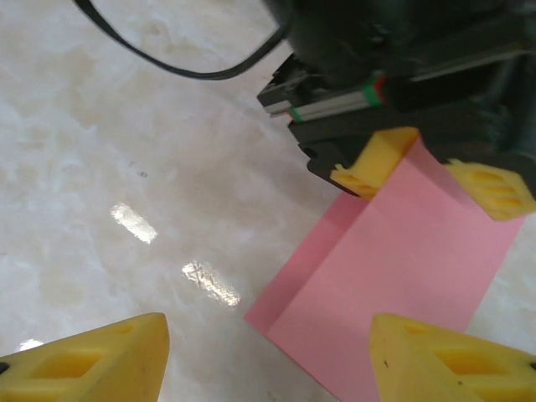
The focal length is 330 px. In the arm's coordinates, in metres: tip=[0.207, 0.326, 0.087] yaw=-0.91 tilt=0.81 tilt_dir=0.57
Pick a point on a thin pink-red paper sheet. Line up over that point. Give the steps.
Thin pink-red paper sheet: at (417, 253)
Going straight down, the gripper lands at: (255, 328)
Offset right in the picture ≈ 0.069 m
Offset up in the picture ≈ 0.030 m
Picture right, in the arm's axes = (cos(yaw), sin(yaw)) = (cos(-0.91), sin(-0.91)) = (0.614, -0.790)
Picture up, in the arm's axes = (-sin(yaw), cos(yaw)) = (0.790, 0.614)
Move = offset right × picture right + offset up × picture up = 0.069 × (0.614, -0.790) + 0.030 × (0.790, 0.614) = (0.066, -0.036) m
Target = tip + move = (0.207, 0.326) + (0.066, -0.036) = (0.273, 0.290) m
Distance to move = √(0.066² + (-0.036)²) = 0.075 m
Lined up already (within 0.02 m)? 0.075 ≥ 0.02, so no
